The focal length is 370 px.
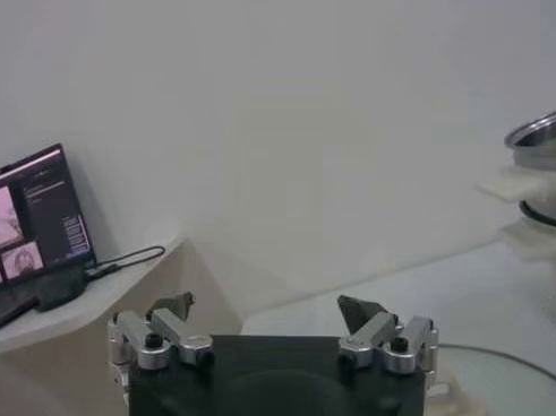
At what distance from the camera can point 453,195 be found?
696 millimetres

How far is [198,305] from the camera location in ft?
2.59

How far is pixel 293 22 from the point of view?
671 mm

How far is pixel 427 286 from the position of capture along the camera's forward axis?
2.100 feet

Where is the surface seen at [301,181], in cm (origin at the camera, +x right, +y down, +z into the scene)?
(4.4, -5.1, 72.1)

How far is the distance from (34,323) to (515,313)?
624 millimetres

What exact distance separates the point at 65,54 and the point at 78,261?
42.7cm

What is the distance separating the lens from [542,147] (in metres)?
0.35

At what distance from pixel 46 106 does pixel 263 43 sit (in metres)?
0.47

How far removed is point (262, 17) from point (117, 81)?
0.31 meters

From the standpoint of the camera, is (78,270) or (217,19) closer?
(78,270)

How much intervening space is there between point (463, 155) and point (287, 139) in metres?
0.32

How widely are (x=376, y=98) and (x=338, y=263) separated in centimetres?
31.7

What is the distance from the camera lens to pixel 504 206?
0.69 meters

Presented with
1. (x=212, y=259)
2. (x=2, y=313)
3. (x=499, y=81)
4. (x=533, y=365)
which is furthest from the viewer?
(x=212, y=259)

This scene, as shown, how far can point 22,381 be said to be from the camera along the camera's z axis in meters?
0.86

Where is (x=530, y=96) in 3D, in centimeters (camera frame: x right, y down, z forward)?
(42.4, -18.8, 65.4)

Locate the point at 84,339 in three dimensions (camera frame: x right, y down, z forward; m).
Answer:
(-0.448, 0.304, 0.825)

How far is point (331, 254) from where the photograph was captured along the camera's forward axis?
739 mm

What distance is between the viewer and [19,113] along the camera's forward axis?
2.499 feet

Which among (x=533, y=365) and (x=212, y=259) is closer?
(x=533, y=365)

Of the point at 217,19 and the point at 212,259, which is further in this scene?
the point at 212,259

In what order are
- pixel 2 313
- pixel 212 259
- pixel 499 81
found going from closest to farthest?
1. pixel 2 313
2. pixel 499 81
3. pixel 212 259
